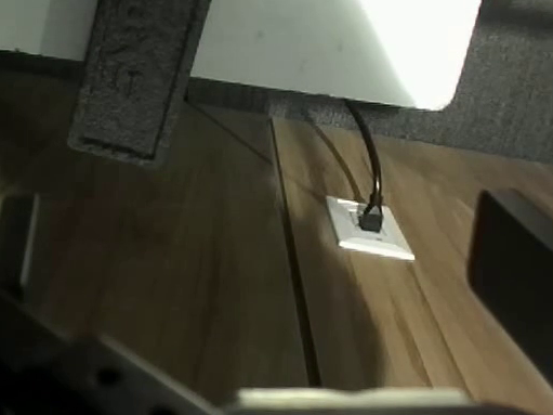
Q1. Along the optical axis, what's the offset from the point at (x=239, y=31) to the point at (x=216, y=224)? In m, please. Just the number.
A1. 0.535

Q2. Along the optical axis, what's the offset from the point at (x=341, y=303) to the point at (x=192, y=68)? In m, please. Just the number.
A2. -0.424

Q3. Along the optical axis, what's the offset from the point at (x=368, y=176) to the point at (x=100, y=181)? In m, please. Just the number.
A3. -0.252

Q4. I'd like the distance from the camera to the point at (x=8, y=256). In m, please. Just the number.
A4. 0.122

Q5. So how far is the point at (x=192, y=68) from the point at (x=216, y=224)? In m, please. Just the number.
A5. 0.535

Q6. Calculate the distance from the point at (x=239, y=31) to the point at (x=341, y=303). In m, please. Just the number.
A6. 0.473

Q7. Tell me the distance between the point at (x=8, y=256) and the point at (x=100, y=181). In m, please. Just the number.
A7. 0.854

